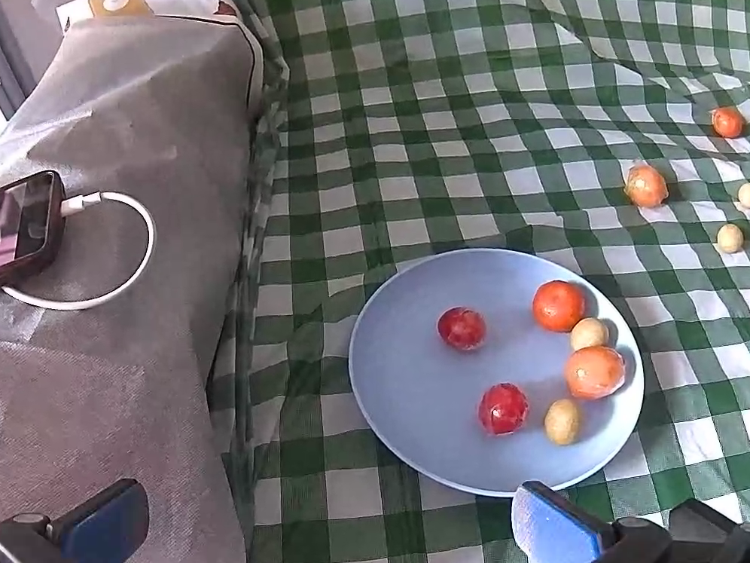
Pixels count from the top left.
Sweeping a sheet leftward across the whole view, which ends up covered first: the phone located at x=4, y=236 or the smaller orange fruit located at x=595, y=372?
Answer:
the smaller orange fruit
If the smaller orange fruit located at x=595, y=372 were pushed a little toward the left edge of the frame, would it get farther from the centre?
Answer:
no
Which direction of camera yaw, right or left, would take the phone farther from the middle of the image?
Answer:
right
If the robot must leave behind whichever item appears nearer the bottom of the photo, which of the phone or the plastic-wrapped red tomato located at x=502, y=413 does it take?
Answer:
the phone
To move the plastic-wrapped red tomato located at x=502, y=413 toward the frame edge it is already nearest, should the wrist yaw right or left?
Answer:
left
